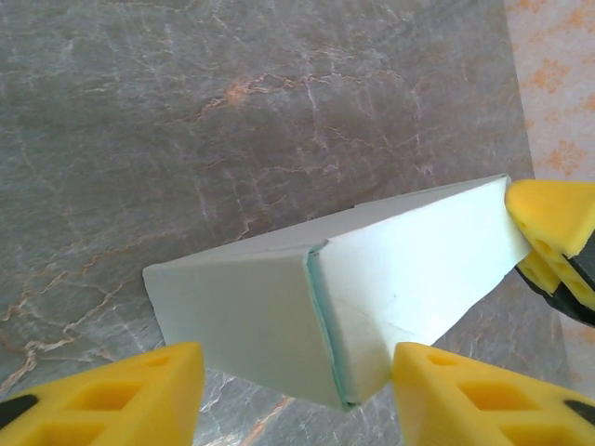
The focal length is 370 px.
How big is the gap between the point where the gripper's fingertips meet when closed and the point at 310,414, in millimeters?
135

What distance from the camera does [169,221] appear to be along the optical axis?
0.169 meters

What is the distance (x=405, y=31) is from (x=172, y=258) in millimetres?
321

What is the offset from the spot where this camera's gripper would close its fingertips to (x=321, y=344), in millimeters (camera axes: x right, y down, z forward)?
(5, -7, -10)

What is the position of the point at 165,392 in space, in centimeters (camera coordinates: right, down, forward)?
(-2.4, 3.2, 6.8)

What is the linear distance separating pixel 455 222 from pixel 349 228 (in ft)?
0.173

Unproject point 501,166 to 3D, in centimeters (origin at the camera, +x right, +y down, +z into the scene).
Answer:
(27.6, -7.5, 48.0)

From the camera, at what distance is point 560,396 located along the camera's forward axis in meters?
0.064

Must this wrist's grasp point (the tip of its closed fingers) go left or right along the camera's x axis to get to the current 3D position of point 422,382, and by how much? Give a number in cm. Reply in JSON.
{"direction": "right", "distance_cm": 2.5}

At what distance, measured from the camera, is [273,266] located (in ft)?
0.291

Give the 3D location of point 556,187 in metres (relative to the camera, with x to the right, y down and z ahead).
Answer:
(0.118, -0.016, 0.162)

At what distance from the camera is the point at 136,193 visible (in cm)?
16.0

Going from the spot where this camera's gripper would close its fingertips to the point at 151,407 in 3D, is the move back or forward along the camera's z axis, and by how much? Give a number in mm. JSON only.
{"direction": "back", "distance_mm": 31}

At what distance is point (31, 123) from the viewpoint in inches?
5.42

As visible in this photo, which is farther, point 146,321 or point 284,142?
point 284,142

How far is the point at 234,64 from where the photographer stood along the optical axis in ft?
0.680

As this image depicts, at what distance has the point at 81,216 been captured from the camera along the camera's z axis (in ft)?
0.474

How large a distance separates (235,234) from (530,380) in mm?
145

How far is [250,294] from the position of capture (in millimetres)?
99

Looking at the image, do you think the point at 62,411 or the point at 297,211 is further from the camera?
the point at 297,211

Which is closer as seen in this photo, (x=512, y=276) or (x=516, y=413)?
(x=516, y=413)

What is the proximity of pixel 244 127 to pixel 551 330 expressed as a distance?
1.812ft

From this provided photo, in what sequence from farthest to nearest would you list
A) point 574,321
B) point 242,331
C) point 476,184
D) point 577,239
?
1. point 574,321
2. point 476,184
3. point 577,239
4. point 242,331

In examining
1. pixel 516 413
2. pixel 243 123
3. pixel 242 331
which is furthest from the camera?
pixel 243 123

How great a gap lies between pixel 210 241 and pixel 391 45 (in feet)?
0.861

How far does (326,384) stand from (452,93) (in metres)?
0.406

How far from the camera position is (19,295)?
5.04 inches
